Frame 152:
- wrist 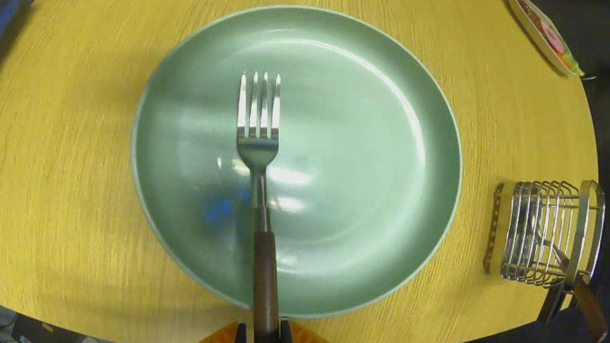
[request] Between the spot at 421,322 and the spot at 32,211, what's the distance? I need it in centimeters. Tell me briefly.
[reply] Best guess: 32.6 centimeters.
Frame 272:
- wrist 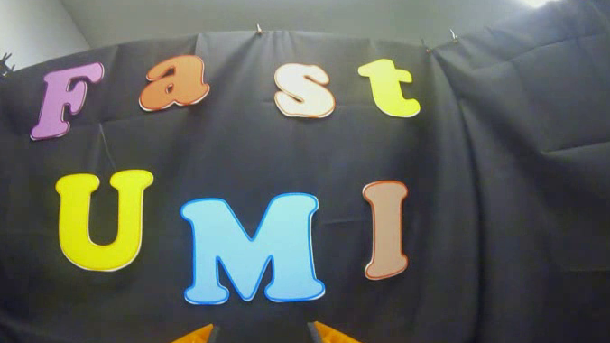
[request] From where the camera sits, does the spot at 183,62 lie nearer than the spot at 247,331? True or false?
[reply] False
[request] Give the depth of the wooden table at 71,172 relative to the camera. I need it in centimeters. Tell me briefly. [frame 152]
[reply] Somewhere near 14.7 centimeters.
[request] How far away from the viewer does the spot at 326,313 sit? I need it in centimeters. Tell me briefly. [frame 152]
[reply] 14.4 centimeters, roughly.
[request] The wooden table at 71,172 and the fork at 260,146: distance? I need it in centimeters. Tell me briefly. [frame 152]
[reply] That's roughly 12.9 centimeters.
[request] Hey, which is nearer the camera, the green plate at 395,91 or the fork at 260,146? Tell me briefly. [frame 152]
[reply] The fork is nearer the lens.
